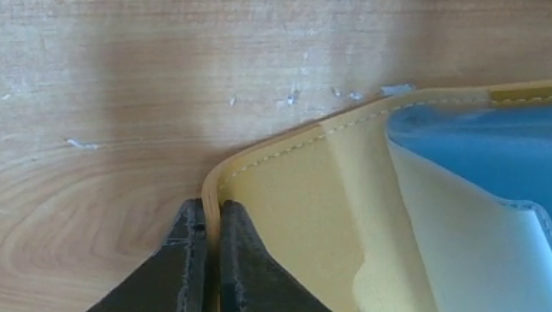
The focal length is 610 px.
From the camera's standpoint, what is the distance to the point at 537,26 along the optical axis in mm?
159

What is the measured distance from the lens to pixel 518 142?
0.130m

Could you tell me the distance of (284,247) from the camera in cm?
16.2

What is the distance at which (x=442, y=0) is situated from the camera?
151 millimetres

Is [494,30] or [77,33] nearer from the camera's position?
[77,33]

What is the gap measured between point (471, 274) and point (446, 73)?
0.050 meters

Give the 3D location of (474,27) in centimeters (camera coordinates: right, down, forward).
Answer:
(4.8, -3.2, 15.5)

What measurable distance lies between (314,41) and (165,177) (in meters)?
0.050

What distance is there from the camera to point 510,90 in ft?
0.533

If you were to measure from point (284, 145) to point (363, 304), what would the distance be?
0.166ft

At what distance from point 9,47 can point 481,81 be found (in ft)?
0.380

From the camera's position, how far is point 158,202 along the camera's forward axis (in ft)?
0.505

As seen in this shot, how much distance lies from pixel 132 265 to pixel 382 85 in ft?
0.259

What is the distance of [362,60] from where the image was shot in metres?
0.152

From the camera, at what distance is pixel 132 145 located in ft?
0.484

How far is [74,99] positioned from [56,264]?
0.044 metres

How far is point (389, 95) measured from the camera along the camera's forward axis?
0.157 meters

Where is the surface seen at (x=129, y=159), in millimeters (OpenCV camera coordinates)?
(-36, 1, 149)

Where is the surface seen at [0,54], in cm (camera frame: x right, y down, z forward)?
(-6.3, -2.3, 13.4)
